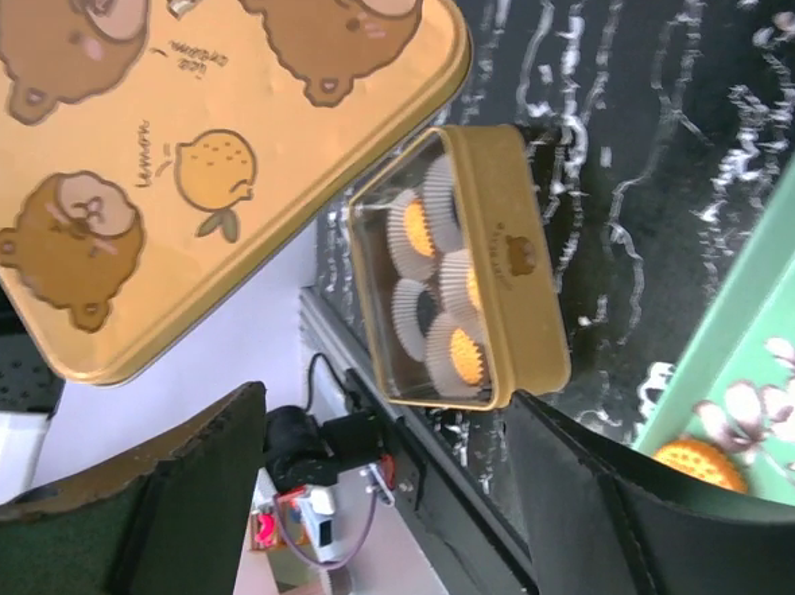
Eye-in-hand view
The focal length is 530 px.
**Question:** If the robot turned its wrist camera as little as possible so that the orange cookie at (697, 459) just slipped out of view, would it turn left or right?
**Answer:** Left.

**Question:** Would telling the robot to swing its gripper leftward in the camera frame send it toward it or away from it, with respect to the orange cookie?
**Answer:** Away from it.

